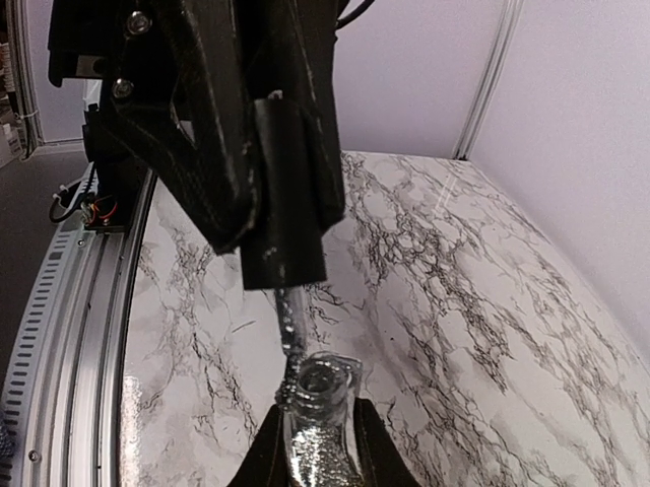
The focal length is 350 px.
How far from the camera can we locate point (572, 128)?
0.54 m

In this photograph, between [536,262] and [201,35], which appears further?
[536,262]

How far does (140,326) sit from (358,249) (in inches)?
11.44

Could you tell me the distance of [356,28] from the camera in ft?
2.00

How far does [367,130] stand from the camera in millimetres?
768

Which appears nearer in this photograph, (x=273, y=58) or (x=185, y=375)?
(x=273, y=58)

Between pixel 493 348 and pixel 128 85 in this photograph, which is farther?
pixel 493 348

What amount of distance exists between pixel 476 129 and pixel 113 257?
2.792ft

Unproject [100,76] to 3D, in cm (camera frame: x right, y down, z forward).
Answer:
(-7.7, -5.9, 10.0)

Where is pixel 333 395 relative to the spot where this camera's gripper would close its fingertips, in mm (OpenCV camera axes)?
(3, -15, -16)

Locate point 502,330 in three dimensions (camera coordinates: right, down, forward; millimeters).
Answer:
(238, 114, 397)

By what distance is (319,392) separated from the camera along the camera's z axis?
7.6 centimetres

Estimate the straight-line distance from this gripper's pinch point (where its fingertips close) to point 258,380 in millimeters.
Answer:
230

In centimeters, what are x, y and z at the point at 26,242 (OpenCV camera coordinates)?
(-39.8, 0.3, 36.9)

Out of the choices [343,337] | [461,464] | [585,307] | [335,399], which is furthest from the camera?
[585,307]

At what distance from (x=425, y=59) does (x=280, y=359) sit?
0.69 meters

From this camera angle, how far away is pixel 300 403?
75mm

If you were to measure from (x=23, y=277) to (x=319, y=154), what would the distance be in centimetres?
45.0

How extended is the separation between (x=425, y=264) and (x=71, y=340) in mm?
446

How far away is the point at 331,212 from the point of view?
0.221 ft

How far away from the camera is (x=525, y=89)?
2.107 ft

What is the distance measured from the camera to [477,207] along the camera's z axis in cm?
63.3

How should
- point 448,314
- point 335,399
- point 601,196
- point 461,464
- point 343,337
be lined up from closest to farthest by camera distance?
point 335,399 → point 461,464 → point 343,337 → point 448,314 → point 601,196

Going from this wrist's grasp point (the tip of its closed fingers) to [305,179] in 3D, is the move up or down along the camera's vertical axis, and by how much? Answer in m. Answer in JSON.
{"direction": "up", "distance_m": 0.063}

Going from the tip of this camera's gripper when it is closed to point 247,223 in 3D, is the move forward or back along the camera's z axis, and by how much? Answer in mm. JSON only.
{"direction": "back", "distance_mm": 37}

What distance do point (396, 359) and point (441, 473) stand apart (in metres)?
0.13

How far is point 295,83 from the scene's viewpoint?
68 mm
